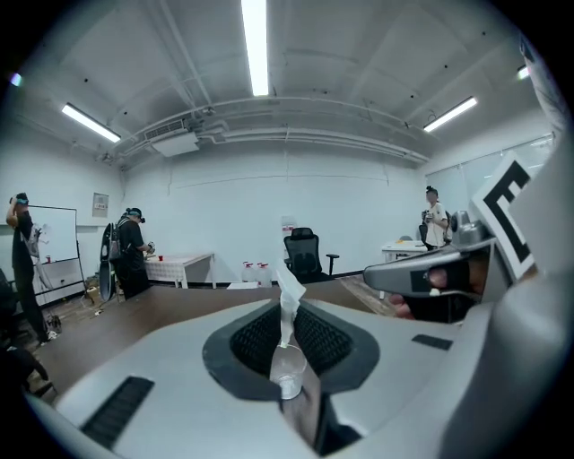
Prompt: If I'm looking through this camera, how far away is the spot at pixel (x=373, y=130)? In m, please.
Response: 2.706m

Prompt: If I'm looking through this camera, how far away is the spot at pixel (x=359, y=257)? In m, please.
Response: 2.964m

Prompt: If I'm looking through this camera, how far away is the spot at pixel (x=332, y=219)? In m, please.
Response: 2.892m

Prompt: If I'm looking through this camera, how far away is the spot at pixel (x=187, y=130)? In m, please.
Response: 1.928m

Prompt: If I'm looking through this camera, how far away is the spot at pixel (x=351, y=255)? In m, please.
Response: 2.948m

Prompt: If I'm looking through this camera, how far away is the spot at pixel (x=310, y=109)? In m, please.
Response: 2.242m

